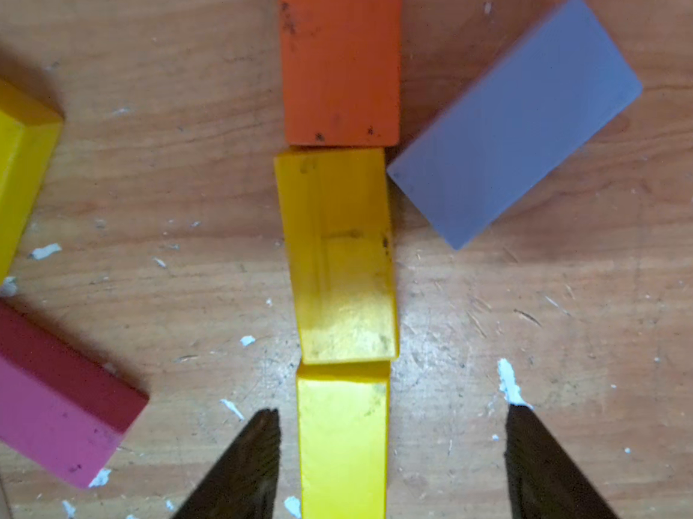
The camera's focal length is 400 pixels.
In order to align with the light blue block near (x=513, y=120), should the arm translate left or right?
The light blue block near (x=513, y=120)? right.
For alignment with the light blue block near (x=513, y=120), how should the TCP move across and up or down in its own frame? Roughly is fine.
In the gripper frame, pointing the fingers straight at the light blue block near (x=513, y=120) calls for a shift of 0.03 m to the right and 0.06 m up.
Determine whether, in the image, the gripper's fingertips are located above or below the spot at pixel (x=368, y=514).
The gripper's fingertips appear above the spot at pixel (x=368, y=514) in the image.
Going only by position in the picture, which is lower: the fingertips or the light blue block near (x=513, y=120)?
The fingertips are lower in the picture.
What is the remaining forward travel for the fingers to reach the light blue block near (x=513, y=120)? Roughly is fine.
The light blue block near (x=513, y=120) is 0.04 m ahead.
